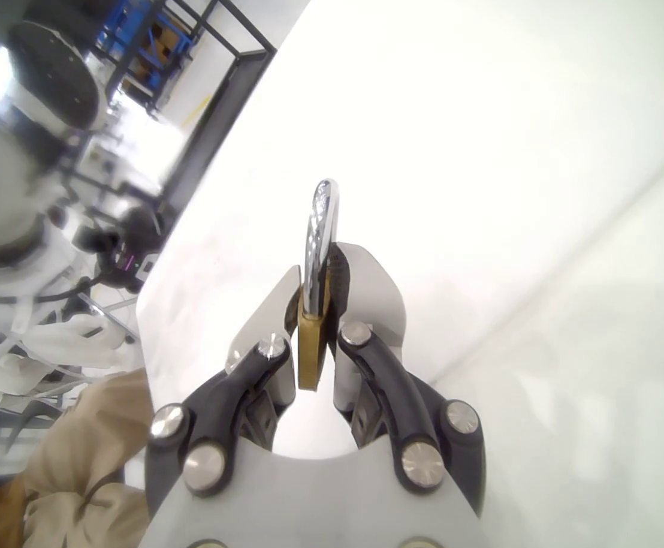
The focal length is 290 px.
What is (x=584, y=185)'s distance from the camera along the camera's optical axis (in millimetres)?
127

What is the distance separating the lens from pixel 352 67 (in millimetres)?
268

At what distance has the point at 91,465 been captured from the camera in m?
0.611

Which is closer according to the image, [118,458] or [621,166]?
[621,166]

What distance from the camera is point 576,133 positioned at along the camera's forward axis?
0.134 m

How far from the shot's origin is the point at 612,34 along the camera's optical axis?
0.134 metres

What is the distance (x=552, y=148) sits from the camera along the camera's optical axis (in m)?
0.140

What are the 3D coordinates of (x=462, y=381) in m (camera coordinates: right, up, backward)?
(0.060, -0.050, -0.134)

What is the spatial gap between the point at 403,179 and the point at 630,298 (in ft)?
0.427

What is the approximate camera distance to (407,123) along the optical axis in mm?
204

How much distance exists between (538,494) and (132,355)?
1.683m

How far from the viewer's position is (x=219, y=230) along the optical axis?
33.8 centimetres

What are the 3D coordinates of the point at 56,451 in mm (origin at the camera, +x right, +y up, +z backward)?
(-642, -415, -606)

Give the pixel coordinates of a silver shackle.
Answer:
[320, 231]

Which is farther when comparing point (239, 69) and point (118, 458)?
point (239, 69)

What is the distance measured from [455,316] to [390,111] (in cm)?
16.4

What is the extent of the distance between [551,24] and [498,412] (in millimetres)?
215

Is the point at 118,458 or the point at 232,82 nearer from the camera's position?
the point at 118,458
